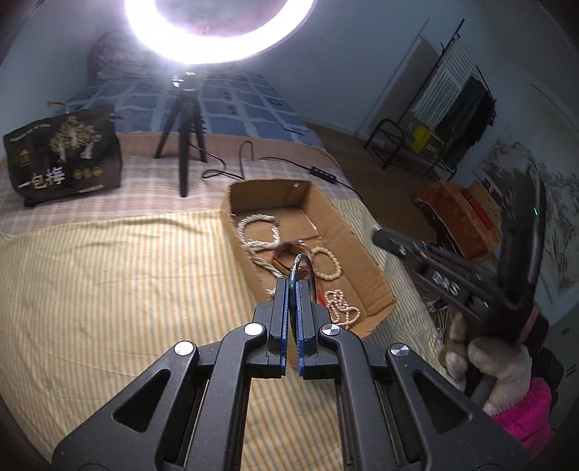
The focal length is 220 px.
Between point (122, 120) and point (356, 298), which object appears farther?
point (122, 120)

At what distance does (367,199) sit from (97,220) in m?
1.308

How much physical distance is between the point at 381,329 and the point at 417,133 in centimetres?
213.5

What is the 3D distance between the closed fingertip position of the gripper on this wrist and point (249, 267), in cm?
13.0

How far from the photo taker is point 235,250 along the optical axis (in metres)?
0.297

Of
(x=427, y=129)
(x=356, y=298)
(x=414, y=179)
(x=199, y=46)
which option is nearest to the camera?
(x=199, y=46)

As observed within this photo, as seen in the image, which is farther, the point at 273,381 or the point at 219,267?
the point at 219,267

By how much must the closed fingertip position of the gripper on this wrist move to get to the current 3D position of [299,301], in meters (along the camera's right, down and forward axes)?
(0.005, -0.001, -0.030)

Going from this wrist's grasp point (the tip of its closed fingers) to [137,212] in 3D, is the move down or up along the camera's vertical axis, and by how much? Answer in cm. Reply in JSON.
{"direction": "up", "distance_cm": 5.9}

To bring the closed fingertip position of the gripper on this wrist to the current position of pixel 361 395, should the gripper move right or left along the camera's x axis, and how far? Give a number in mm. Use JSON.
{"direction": "right", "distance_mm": 20}

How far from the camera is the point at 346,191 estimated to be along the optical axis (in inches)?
21.51

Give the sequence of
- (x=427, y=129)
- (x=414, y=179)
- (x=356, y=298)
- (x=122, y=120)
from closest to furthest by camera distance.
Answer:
(x=356, y=298)
(x=122, y=120)
(x=427, y=129)
(x=414, y=179)

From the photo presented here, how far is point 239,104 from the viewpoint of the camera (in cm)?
73.1

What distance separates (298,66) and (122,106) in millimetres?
1339

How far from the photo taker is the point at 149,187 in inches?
12.74

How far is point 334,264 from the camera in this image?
14.30 inches

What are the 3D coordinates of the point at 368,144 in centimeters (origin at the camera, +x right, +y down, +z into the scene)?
(73.0, -78.5, 188.4)

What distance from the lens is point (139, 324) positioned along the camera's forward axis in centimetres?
19.4

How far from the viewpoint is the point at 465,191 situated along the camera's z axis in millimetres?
1449

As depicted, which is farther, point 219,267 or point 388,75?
point 388,75

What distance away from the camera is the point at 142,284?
0.741ft

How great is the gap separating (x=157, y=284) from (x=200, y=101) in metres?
0.673

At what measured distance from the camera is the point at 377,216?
1211mm

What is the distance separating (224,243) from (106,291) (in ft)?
0.601

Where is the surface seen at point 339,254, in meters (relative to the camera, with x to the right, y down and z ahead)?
(0.082, 0.042, 0.365)

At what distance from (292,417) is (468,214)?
1.673 meters

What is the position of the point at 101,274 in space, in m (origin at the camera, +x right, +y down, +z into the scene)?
(-0.239, 0.058, 0.204)
